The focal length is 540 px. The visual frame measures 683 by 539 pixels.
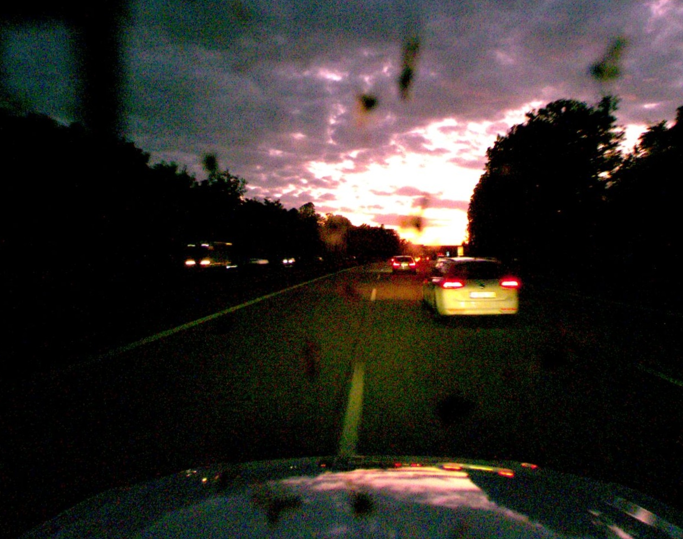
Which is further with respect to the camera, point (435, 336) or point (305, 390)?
point (435, 336)

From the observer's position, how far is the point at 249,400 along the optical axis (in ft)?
19.0

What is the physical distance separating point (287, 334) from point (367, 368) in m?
3.56

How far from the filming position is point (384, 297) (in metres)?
19.3

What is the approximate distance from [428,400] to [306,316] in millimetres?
8374

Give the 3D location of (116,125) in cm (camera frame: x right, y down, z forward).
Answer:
(-522, -329, 1256)

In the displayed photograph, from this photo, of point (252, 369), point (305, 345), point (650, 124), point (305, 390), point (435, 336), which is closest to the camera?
point (305, 390)

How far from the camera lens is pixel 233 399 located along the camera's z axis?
226 inches

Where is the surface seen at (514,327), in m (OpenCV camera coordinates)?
(3.46, 1.15, 10.77)

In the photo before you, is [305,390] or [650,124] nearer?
[305,390]

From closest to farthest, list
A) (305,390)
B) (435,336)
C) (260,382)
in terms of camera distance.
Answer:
(305,390), (260,382), (435,336)

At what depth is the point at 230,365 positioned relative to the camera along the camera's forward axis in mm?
7545

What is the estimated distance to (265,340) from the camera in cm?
980

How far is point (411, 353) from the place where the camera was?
8.15 m

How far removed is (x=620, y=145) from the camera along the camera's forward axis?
7695cm

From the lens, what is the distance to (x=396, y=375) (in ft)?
22.0

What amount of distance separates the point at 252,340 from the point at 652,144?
76.7 metres

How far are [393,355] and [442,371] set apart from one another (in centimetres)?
124

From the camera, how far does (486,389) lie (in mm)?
5941

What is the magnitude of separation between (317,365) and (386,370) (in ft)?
3.38

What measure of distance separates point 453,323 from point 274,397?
557 cm

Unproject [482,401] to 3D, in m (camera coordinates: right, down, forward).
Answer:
(1.42, 1.31, 5.44)
